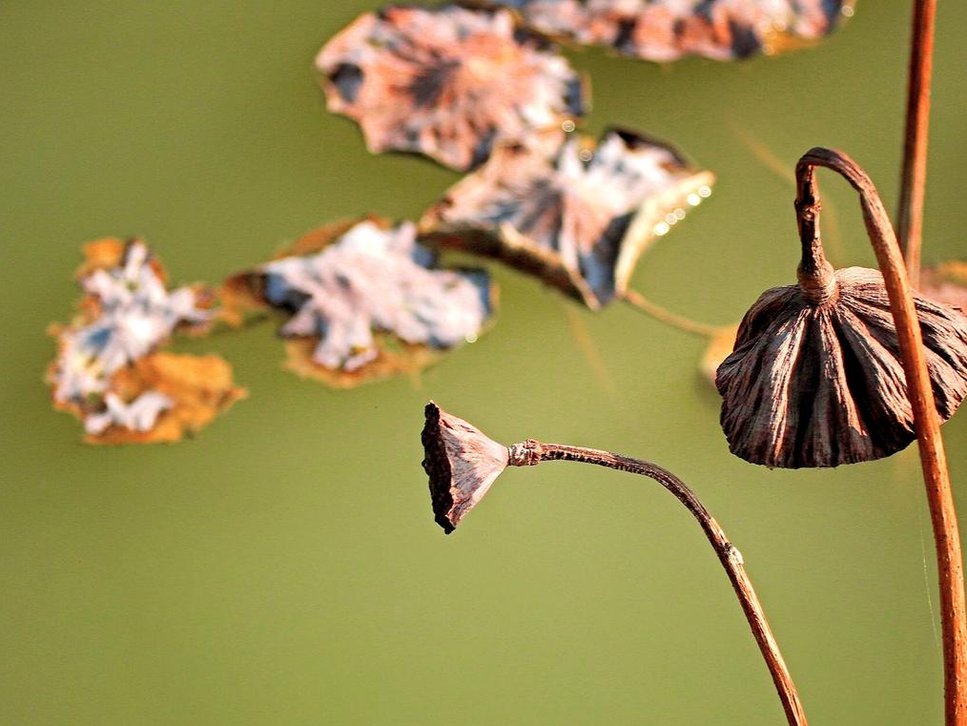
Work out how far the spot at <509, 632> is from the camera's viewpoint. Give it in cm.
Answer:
77.4 centimetres.
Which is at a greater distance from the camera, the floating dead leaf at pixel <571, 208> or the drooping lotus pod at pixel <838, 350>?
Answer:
The floating dead leaf.
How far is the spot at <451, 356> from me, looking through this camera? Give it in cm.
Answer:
84.2 centimetres.
